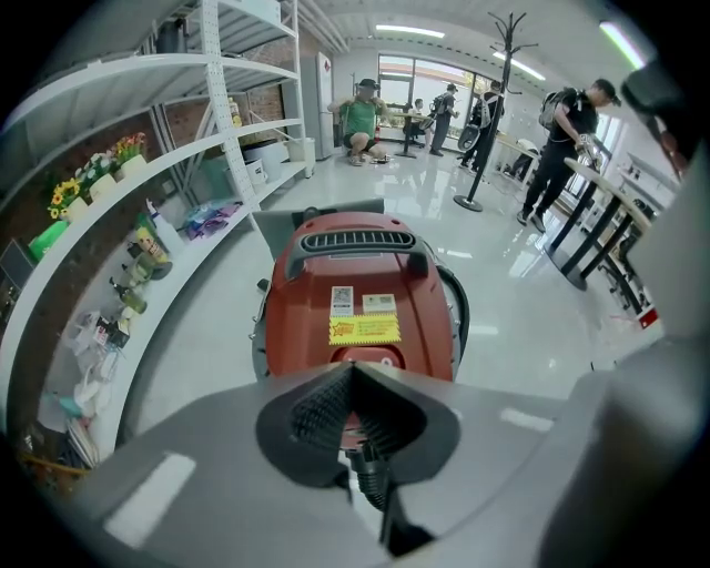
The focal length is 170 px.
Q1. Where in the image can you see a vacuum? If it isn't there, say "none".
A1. (361,288)

